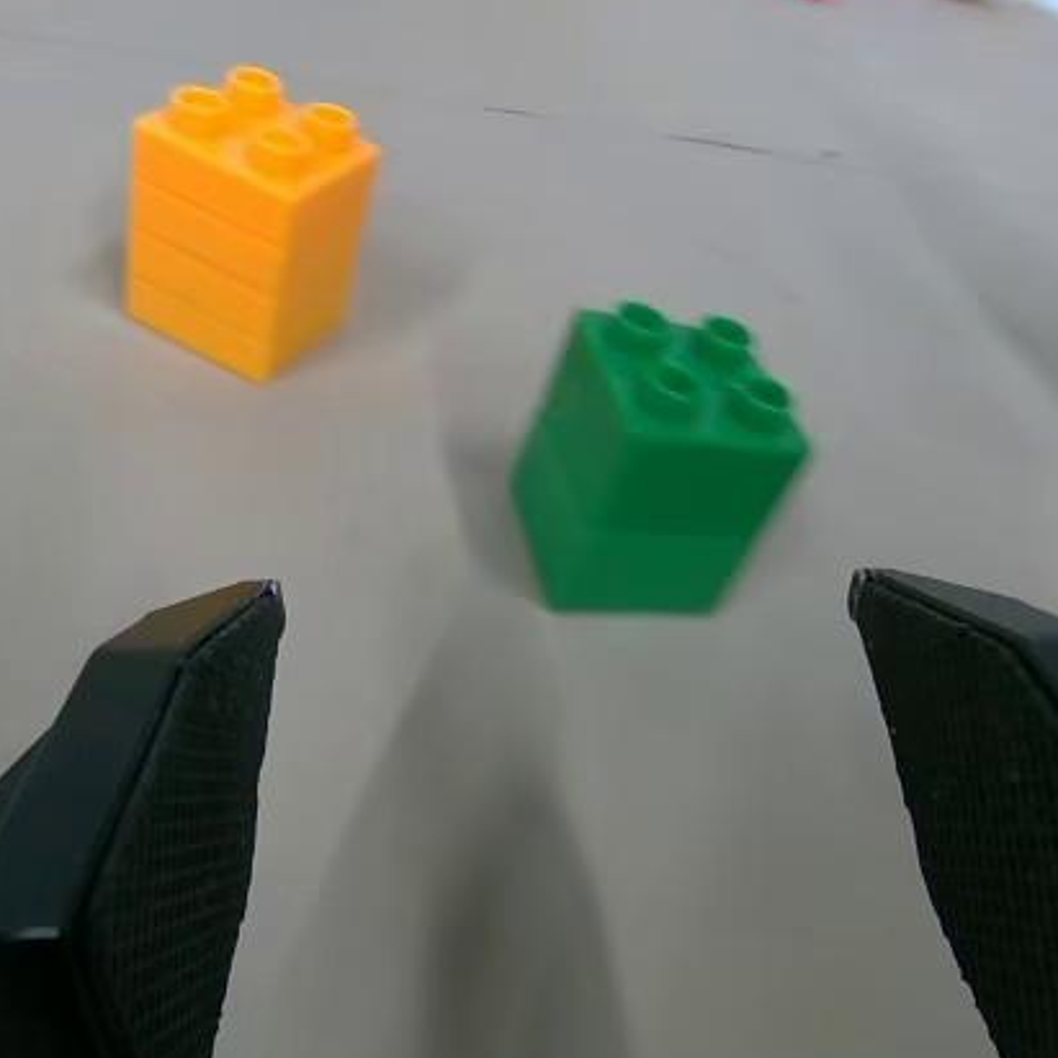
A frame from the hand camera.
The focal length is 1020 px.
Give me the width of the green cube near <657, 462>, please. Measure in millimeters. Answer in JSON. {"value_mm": 41}
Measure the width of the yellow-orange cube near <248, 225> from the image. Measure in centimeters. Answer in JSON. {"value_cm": 4.0}
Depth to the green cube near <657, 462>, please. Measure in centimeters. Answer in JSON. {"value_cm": 14.4}
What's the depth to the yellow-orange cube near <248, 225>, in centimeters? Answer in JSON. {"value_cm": 16.5}
